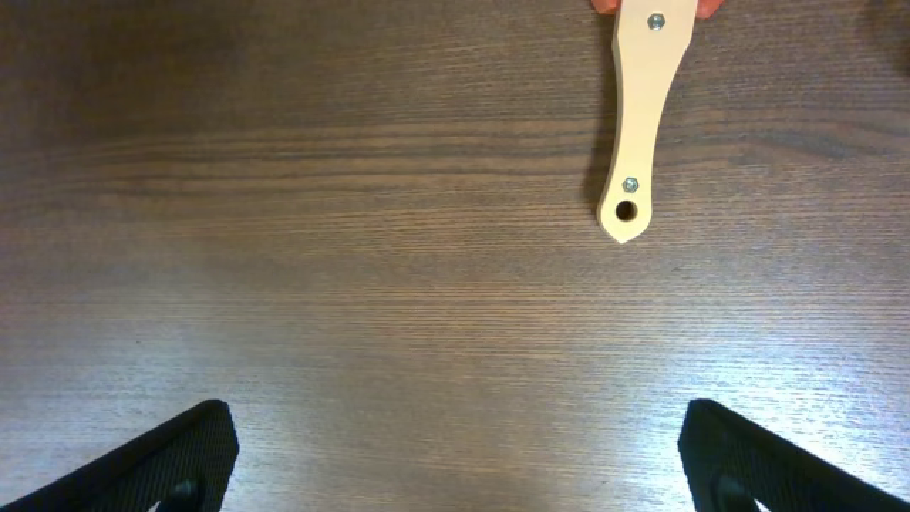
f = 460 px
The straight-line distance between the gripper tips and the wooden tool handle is 21.1 cm.
